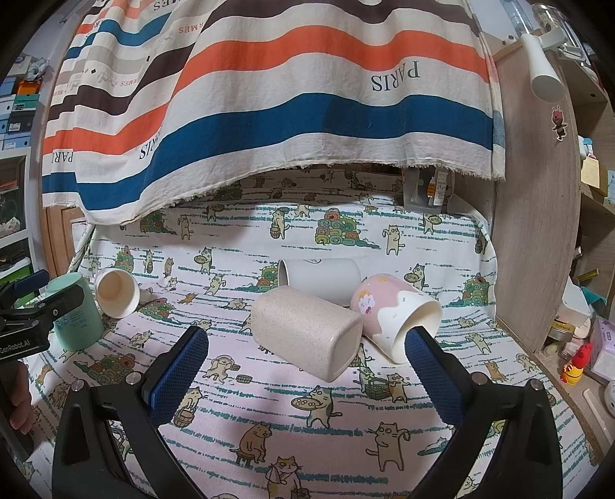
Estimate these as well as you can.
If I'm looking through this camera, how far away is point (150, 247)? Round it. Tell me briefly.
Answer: 0.44 m, roughly.
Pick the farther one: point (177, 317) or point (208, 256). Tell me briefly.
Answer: Point (208, 256), it's more distant.
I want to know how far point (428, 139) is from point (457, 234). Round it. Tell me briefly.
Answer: I get 0.18 m.
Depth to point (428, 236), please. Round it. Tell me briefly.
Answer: The depth is 0.37 m.
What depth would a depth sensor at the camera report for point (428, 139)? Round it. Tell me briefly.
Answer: Its depth is about 0.28 m.
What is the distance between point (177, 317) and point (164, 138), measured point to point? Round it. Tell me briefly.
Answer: Somewhere around 0.28 m.
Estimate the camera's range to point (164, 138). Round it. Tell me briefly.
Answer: The depth is 0.29 m.
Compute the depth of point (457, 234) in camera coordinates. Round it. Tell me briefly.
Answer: Looks like 0.37 m.
